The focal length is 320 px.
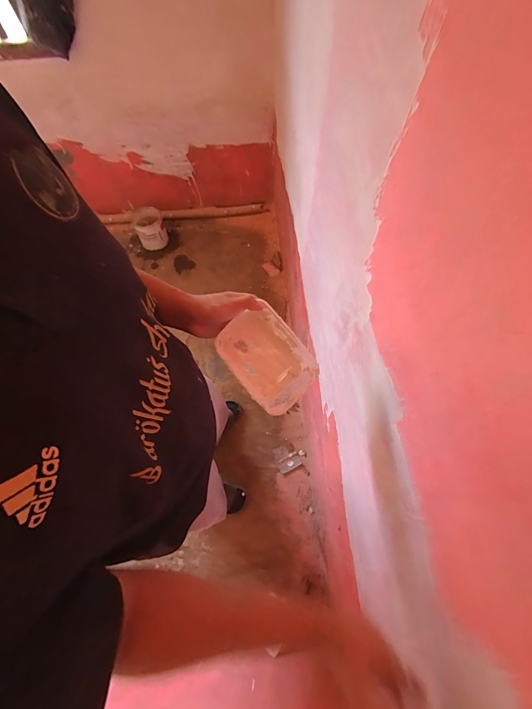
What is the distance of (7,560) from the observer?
281 mm

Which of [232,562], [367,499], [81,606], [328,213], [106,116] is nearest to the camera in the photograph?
[81,606]

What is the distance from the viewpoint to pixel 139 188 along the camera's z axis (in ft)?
7.090

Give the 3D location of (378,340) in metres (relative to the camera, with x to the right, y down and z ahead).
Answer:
(0.174, -0.021, 0.491)

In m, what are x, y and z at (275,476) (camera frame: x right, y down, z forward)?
(0.042, 0.556, 1.449)

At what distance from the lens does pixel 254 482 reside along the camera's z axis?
143.6cm

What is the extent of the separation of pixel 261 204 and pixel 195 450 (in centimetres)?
218.4

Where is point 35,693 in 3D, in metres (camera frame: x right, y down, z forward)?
(-0.174, 0.256, 0.239)

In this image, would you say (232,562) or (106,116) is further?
(106,116)

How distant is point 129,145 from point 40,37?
0.596 m

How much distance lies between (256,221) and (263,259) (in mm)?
372

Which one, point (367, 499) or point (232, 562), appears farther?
point (232, 562)

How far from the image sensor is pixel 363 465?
2.062ft

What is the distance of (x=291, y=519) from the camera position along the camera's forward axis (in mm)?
1355

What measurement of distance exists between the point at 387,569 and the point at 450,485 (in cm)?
30.5

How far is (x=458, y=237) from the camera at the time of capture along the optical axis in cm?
29.6

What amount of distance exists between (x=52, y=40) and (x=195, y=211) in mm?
1048

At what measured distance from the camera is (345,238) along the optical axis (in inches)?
25.78

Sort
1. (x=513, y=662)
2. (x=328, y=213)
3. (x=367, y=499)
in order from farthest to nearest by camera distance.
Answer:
(x=328, y=213)
(x=367, y=499)
(x=513, y=662)

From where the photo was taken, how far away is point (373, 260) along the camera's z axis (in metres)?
0.498

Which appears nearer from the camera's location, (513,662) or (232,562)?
(513,662)

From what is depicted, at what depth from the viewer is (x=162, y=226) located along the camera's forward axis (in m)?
2.217

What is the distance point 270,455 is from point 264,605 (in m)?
0.555
